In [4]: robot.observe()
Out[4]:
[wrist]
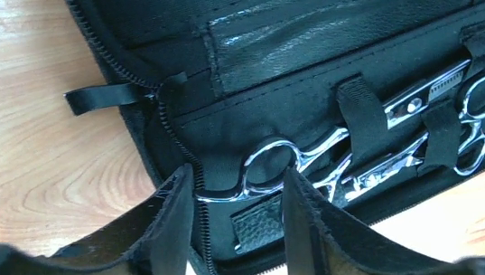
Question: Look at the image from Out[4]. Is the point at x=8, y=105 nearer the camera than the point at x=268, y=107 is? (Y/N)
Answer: Y

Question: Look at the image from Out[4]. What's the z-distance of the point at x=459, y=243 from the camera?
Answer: approx. 10.9 inches

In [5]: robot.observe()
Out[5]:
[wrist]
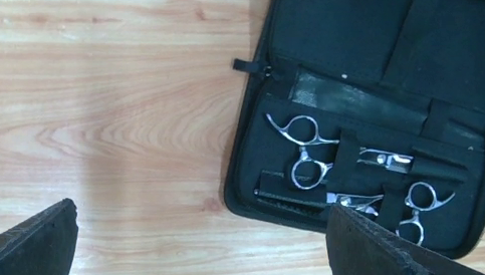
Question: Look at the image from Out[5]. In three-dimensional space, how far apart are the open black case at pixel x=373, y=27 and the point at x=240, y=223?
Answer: approx. 7.3 inches

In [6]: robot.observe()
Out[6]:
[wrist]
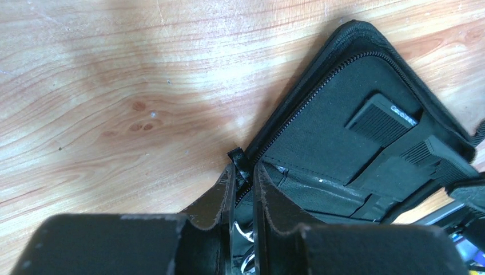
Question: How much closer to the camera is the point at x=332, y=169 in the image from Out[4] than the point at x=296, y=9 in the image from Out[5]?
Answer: 6.2 inches

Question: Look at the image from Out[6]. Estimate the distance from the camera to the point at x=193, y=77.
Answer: approx. 4.4 inches

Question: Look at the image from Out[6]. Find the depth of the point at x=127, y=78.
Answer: approx. 4.0 inches

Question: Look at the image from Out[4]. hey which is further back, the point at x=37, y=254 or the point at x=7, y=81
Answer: the point at x=37, y=254

